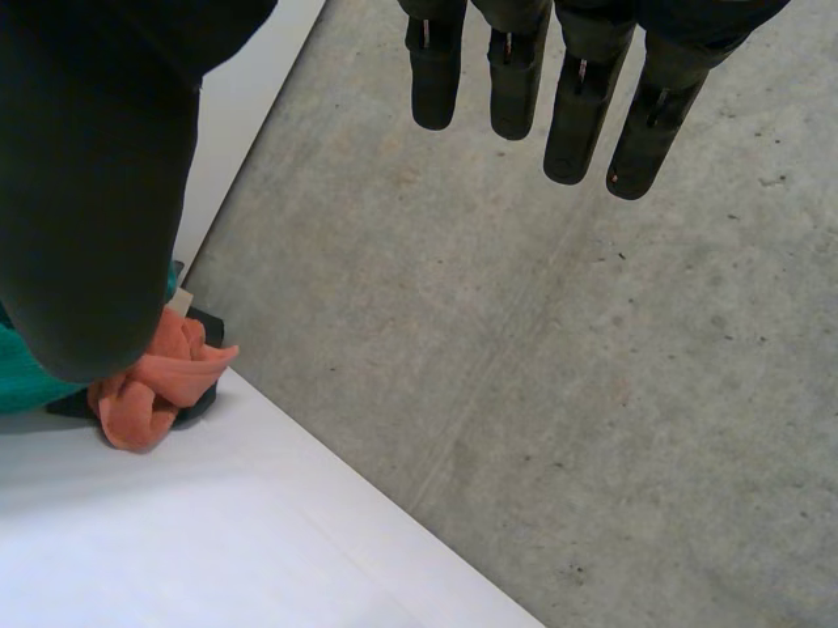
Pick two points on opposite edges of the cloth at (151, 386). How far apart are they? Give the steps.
True span ≈ 15.2 cm
Opposite edges: (105, 434), (203, 333)
Span in the image = √((203 - 105)² + (434 - 333)²) = 141 px
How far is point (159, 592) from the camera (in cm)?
35.9
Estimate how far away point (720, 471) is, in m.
0.548
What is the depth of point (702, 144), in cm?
60.6
